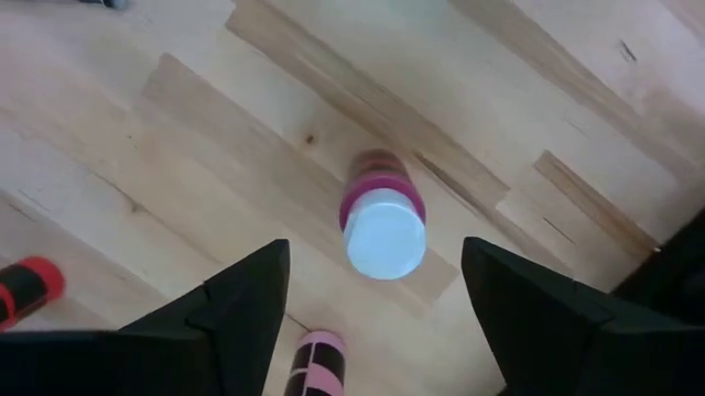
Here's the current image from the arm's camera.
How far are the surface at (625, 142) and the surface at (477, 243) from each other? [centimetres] approx. 16.2 centimetres
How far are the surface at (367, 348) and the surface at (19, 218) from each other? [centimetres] approx. 24.3 centimetres
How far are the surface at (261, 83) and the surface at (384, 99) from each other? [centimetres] approx. 7.0 centimetres
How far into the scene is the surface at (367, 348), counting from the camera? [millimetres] approx. 244 millimetres
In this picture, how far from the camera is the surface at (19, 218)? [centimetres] approx. 22.8 centimetres
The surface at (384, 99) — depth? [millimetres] approx. 201 millimetres
